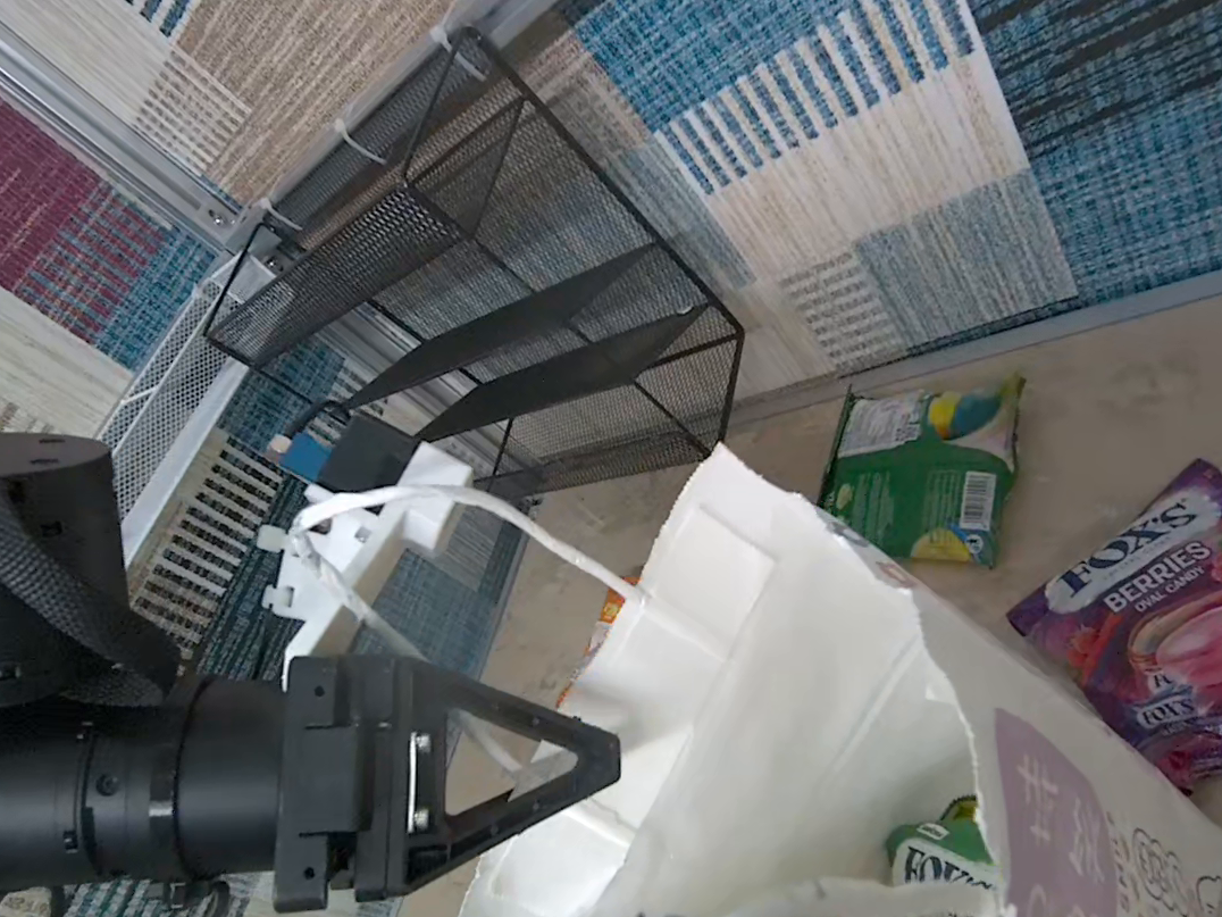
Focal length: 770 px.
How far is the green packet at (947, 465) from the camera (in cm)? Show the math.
Actual size ≈ 13.2 cm
Endpoints: (833, 455), (1014, 471)
Size in pixels = √((1014 - 833)² + (471 - 455)²) = 182 px
Depth = focal length · actual size / size in pixels = 770 · 13.2 / 182 = 55.8 cm
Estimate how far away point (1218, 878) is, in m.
0.34
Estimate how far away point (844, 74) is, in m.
0.49
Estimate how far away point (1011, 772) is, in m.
0.19
